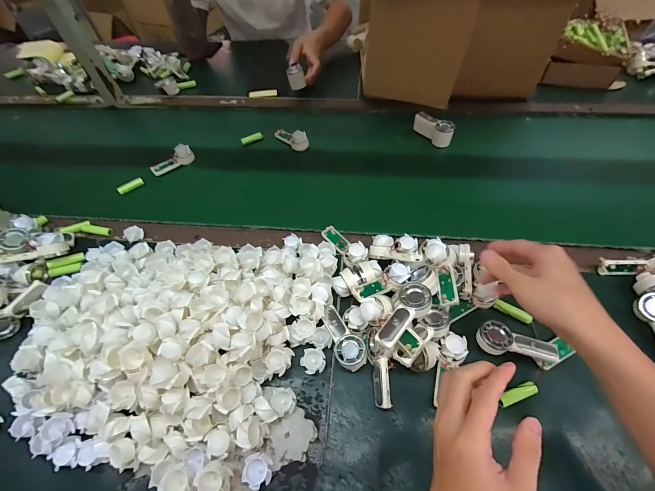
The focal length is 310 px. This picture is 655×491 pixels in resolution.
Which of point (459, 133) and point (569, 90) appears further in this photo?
point (459, 133)

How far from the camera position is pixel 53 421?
0.362 meters

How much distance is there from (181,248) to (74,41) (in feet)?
2.062

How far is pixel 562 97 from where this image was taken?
2.680ft

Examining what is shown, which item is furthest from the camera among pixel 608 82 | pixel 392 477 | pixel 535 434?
pixel 608 82

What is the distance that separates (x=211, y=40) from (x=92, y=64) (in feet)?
1.327

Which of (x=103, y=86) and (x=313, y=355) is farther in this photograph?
(x=103, y=86)

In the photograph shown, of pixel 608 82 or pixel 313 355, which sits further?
pixel 608 82

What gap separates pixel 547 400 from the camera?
0.374m

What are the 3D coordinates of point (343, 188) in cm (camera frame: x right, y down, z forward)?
(4.3, -15.0, 81.0)

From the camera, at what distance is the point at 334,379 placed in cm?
40.2

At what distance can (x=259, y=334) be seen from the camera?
0.382 m

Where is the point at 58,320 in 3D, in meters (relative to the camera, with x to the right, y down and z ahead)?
(-0.362, 0.101, 0.414)

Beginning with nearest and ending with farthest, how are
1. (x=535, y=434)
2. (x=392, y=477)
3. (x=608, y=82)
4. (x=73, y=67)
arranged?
(x=535, y=434) → (x=392, y=477) → (x=608, y=82) → (x=73, y=67)

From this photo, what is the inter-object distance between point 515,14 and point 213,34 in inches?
34.68

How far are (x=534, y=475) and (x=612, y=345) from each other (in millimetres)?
130

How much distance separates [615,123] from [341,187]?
0.795 m

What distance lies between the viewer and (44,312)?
17.12 inches

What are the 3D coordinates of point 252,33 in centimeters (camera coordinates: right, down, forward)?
(-26.0, -73.1, 105.7)

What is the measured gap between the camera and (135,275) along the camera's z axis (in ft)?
1.495

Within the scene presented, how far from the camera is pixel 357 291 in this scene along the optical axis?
416 mm

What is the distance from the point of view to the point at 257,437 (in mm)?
353

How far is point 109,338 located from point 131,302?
53mm
